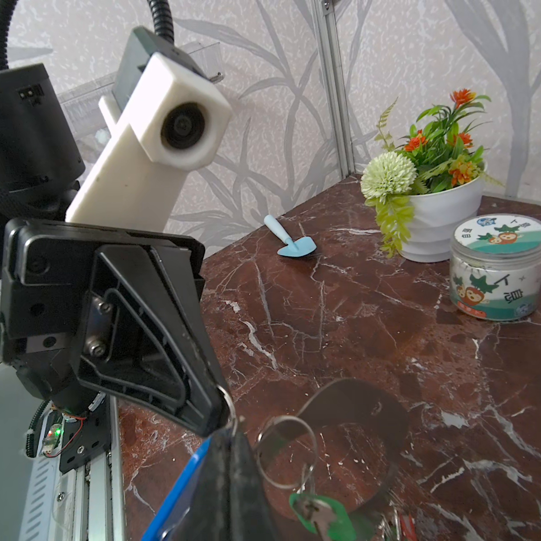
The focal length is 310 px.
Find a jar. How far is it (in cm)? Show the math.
Location: (502, 245)
Edges: (489, 319), (505, 214)
Size in the image = sqrt((505 - 489)**2 + (319 - 214)**2) = 106 px
Physical size ~ 11.5 cm
Distance = focal length * physical size / size in the image = 310 * 11.5 / 106 = 33.6 cm
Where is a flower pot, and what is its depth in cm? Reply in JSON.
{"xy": [442, 209], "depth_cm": 39.6}
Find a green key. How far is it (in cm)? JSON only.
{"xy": [318, 510], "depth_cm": 27.6}
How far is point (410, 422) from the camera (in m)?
0.30
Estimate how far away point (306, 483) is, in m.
0.29
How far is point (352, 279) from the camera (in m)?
0.50
